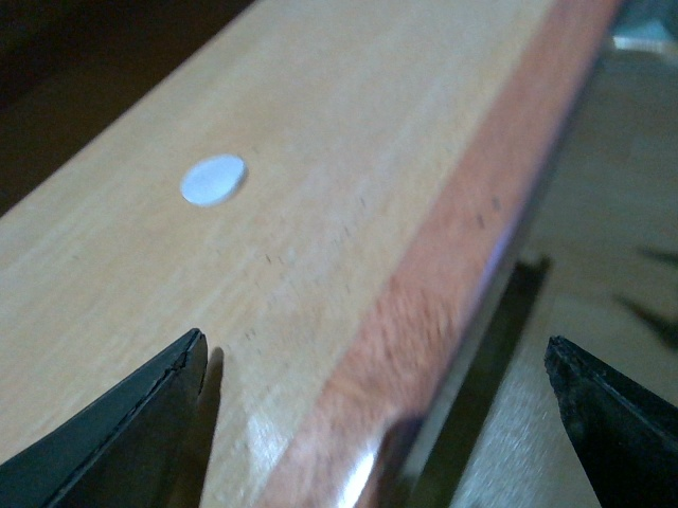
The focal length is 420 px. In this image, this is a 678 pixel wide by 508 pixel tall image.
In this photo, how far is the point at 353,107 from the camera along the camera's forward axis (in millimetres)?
168

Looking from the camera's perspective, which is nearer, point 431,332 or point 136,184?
point 431,332

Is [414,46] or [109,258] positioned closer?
[109,258]

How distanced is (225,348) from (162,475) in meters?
0.036

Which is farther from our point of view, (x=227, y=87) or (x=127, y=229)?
(x=227, y=87)

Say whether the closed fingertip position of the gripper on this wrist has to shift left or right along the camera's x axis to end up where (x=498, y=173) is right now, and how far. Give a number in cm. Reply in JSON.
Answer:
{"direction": "right", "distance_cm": 4.0}

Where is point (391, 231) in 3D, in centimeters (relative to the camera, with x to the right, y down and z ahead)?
(1.6, -0.9, 12.5)

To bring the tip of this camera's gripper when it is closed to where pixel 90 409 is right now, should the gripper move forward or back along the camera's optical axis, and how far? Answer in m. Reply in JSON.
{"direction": "back", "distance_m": 0.029}

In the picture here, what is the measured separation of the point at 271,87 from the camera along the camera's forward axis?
18.8 centimetres

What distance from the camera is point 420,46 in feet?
0.610

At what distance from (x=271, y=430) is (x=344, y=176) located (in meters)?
0.085

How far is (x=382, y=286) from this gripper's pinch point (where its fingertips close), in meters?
0.019

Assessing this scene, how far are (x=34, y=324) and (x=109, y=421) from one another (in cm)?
8.5

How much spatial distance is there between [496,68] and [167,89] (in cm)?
15.0

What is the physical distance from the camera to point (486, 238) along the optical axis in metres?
0.114

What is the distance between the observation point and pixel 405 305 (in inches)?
4.23

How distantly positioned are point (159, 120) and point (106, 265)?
3.18 inches

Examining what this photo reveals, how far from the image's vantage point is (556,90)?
0.479ft

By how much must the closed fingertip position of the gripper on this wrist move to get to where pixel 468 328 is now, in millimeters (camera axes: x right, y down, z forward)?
(23, -5, 1)

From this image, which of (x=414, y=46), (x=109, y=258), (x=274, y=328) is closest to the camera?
(x=274, y=328)

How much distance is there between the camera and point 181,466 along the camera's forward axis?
0.096 meters

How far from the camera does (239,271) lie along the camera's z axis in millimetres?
128

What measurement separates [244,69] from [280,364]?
6.11 inches

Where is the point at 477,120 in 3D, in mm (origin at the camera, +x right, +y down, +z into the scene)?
(49, -49, 148)

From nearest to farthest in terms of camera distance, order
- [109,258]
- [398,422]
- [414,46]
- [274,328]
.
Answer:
1. [398,422]
2. [274,328]
3. [109,258]
4. [414,46]

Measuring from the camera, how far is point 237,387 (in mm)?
106

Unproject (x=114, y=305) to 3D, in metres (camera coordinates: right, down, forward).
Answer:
(-0.069, 0.014, 0.130)
